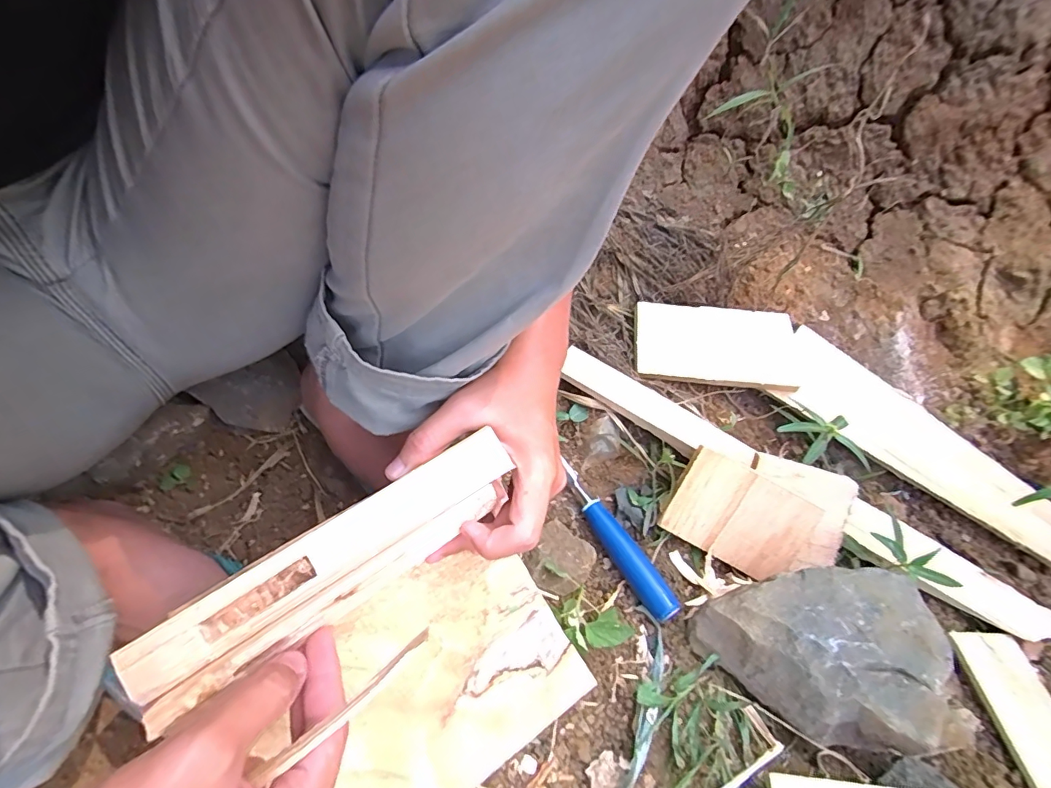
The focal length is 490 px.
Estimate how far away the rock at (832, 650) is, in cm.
34.9
